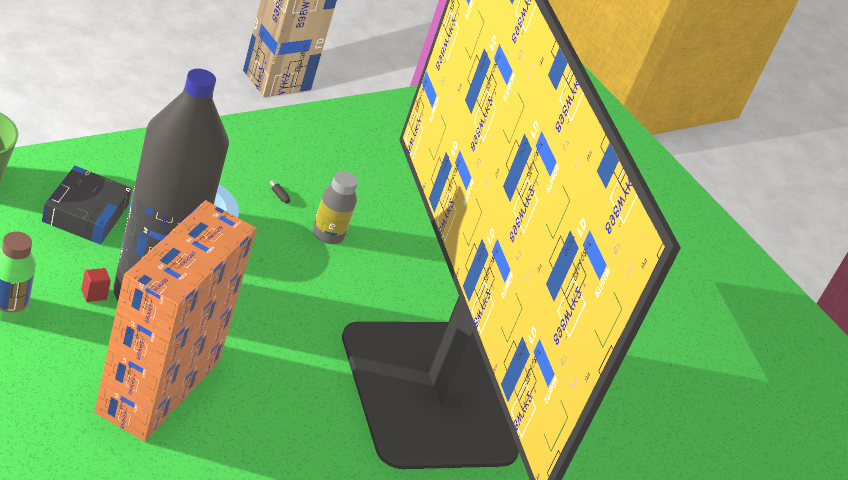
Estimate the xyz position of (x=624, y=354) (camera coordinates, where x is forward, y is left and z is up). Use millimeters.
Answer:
(1401, -178, -102)

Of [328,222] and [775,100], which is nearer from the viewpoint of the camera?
[328,222]

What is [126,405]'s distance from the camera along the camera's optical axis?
1.634 m

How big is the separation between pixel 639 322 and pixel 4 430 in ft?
2.204

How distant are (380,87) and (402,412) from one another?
6.843 feet

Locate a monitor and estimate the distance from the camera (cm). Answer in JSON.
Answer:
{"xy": [513, 253], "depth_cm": 160.6}

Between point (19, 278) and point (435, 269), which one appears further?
point (435, 269)

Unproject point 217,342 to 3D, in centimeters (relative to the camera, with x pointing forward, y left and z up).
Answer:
(172.1, 22.5, -11.2)

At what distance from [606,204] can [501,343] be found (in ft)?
0.847

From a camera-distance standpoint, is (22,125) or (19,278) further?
(22,125)

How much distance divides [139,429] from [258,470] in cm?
13.2

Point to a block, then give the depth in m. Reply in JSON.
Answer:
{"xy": [95, 284], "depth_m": 1.764}

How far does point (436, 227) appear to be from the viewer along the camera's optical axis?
1801 mm

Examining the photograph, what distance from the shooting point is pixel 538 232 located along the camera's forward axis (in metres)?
1.554

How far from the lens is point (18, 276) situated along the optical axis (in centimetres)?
168.3

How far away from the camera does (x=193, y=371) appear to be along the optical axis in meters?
1.690

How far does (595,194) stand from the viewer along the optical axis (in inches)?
56.93

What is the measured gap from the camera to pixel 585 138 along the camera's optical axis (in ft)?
4.815

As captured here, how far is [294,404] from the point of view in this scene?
1752 mm
